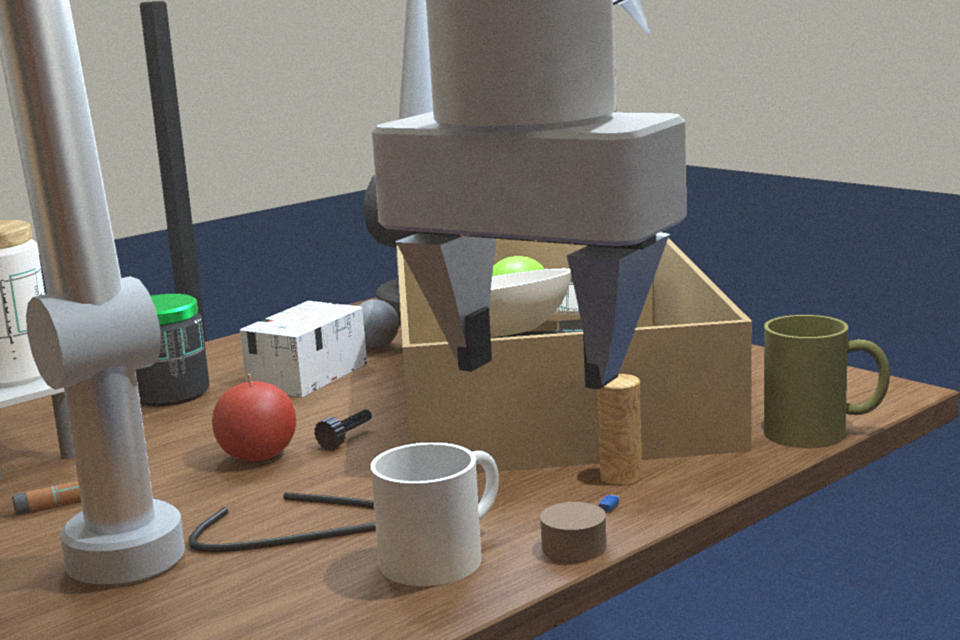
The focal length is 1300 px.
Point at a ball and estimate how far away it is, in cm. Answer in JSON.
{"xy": [379, 323], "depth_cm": 148.1}
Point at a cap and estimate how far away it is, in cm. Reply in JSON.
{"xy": [573, 531], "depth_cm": 95.7}
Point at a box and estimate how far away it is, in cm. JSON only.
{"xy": [305, 347], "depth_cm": 135.4}
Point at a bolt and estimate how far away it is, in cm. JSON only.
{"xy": [337, 431], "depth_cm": 119.9}
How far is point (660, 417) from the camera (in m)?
1.134
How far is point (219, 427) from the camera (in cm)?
116.6
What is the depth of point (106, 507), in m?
0.966
